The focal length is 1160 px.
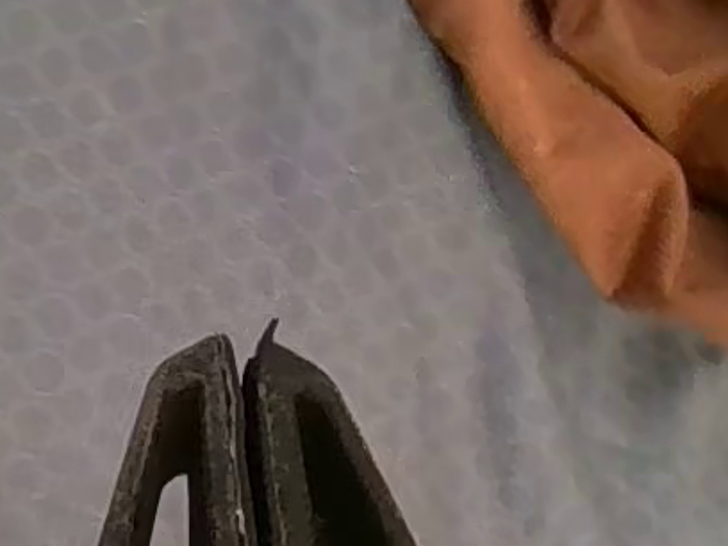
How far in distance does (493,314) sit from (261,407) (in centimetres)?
14.4

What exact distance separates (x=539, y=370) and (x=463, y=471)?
2.8 centimetres

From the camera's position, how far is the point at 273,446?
99 millimetres

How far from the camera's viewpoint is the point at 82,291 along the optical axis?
0.190 metres

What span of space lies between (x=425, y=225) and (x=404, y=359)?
2.7 centimetres

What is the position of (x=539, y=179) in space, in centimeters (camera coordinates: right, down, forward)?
(3.2, -1.7, 24.0)

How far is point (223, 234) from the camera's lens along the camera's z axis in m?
0.208

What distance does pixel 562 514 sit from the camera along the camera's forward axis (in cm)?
24.6

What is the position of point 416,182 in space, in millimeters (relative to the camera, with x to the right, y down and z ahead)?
(9, -17, 235)

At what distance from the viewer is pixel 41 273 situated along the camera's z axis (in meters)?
0.186

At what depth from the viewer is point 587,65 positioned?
0.242 metres

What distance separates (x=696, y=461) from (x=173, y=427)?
18.5 cm

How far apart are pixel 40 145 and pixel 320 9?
0.208 feet

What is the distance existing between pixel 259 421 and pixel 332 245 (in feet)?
0.397

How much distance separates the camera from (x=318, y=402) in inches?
4.16

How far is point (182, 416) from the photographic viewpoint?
0.106 meters

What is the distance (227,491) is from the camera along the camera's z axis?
96 millimetres

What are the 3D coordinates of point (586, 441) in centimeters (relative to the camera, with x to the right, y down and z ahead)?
(4.5, 3.5, 25.1)
